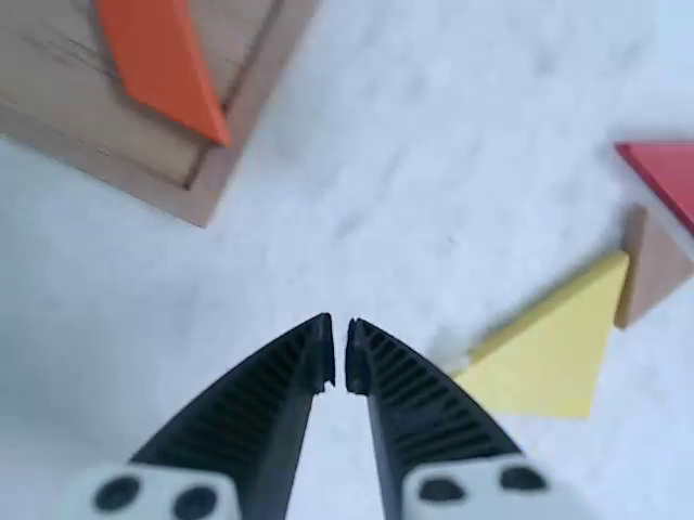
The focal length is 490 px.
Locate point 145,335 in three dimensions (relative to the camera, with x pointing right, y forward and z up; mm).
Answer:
(-78, 197, -33)

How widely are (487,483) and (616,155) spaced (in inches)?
6.10

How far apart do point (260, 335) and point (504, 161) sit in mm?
117

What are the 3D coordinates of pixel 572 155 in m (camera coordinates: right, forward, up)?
(0.086, 0.185, 0.036)

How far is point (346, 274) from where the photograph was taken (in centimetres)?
19.6

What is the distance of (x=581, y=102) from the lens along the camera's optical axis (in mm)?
180

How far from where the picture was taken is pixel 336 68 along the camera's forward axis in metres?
0.177

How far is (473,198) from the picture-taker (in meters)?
0.188

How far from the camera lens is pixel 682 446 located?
8.73 inches

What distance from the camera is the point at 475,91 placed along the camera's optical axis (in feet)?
0.582

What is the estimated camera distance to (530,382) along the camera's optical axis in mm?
202

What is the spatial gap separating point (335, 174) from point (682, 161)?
0.417ft

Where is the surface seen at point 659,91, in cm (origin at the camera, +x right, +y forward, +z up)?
(11.6, 18.0, 5.9)

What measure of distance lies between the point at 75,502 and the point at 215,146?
0.132m

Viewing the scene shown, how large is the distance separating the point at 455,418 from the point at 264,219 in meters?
0.118

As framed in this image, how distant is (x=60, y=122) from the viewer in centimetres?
17.5

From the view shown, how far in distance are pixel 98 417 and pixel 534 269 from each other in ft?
0.616

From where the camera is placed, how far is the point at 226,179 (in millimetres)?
184
